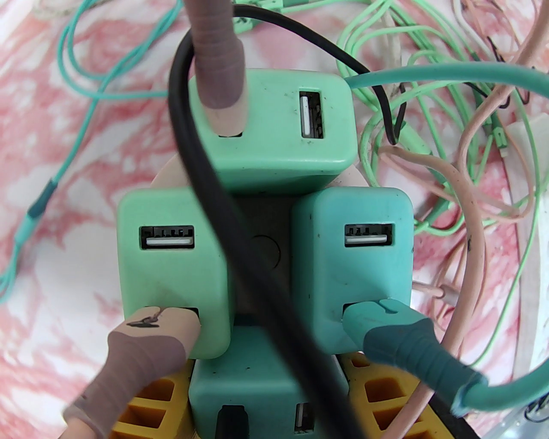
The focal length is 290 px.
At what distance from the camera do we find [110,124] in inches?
4.95

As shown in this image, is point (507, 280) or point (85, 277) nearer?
point (85, 277)

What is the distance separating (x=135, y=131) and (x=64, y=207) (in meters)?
0.056

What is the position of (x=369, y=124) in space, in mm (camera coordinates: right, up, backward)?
(54, 51, -139)

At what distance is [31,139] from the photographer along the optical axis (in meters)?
0.118

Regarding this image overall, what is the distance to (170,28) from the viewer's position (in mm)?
126

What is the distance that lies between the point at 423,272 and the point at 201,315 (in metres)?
0.142

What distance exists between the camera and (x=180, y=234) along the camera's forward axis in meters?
0.062

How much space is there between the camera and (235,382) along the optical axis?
0.188ft

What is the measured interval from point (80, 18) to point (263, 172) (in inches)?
6.88

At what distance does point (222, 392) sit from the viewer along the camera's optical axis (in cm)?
5.6

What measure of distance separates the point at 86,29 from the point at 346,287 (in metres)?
0.192

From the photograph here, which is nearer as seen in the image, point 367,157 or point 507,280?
point 367,157

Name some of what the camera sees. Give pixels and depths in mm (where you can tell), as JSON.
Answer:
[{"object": "teal plug", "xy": [244, 373], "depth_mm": 61}, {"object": "pale round socket", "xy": [170, 171]}, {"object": "black cable", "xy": [201, 171]}]

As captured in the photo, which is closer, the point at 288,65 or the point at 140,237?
the point at 140,237

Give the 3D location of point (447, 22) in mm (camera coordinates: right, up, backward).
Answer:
(143, 156, -146)

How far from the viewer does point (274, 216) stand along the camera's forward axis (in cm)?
10.7

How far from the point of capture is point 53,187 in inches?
4.79
